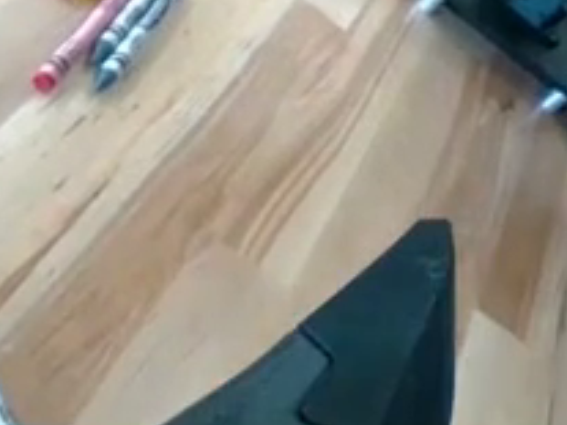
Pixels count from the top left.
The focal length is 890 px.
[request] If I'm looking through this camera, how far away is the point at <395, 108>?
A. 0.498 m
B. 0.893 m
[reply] A. 0.498 m
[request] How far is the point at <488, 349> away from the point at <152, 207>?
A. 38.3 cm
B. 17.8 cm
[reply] B. 17.8 cm
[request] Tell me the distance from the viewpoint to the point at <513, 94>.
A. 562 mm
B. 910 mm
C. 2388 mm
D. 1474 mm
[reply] A. 562 mm
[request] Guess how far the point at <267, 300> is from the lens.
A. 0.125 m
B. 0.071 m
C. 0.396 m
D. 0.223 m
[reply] C. 0.396 m
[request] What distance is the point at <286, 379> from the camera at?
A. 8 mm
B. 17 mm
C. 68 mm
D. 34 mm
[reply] C. 68 mm
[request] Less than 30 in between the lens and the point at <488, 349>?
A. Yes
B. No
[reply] A. Yes
